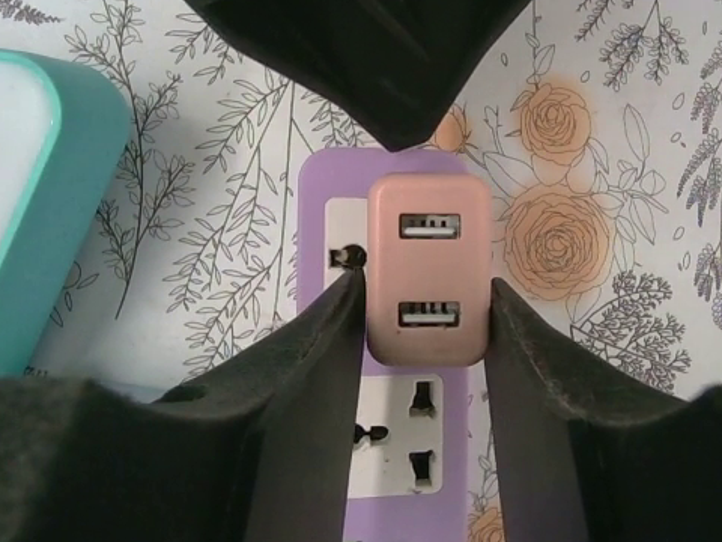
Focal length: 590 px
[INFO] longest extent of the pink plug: 4.0 centimetres.
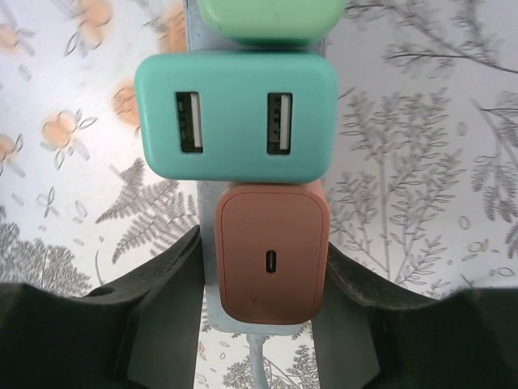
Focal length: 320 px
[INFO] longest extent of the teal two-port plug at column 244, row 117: 4.3 centimetres.
